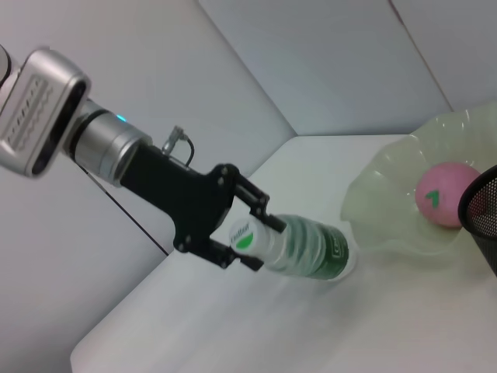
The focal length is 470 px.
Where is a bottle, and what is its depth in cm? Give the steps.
Pixel: (306, 249)
Opposite edges: (286, 274), (295, 215)
Apparent size = sqrt((295 - 286)**2 + (274 - 215)**2) = 60 px
Physical size ~ 5.7 cm
Depth = focal length * physical size / apparent size = 470 * 5.7 / 60 = 44.6 cm
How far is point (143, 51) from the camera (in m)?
0.857
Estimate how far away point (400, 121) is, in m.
0.703
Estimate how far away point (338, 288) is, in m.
0.520
